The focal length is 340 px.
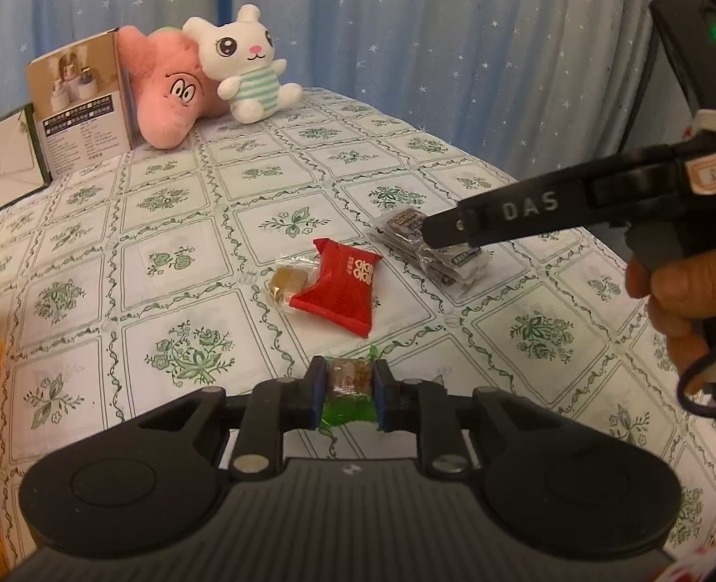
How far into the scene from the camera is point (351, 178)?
12.57 inches

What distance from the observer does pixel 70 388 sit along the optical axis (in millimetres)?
142

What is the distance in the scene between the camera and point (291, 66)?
1.863 ft

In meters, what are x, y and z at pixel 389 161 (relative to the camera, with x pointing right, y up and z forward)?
(0.035, 0.140, 0.351)

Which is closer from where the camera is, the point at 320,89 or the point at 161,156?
the point at 161,156

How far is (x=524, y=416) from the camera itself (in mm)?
79

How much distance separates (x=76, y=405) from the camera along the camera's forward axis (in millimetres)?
136

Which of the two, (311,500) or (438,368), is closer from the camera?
(311,500)

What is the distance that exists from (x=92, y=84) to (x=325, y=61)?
49.8 centimetres

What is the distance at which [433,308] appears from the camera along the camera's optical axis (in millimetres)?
212

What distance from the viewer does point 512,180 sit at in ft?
1.18

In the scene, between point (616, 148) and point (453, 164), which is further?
point (616, 148)

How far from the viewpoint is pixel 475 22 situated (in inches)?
23.42

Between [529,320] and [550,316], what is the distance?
0.02m

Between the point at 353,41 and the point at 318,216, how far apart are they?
596 mm

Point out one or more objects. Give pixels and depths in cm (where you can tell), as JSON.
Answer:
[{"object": "small clear-wrapped brown candy", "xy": [287, 282]}, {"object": "red snack packet", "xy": [344, 288], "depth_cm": 19.3}, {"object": "green-wrapped candy", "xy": [350, 391], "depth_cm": 12.8}]

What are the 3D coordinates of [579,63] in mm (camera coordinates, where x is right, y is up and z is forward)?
(657, 662, 666)

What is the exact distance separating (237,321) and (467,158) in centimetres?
33.5
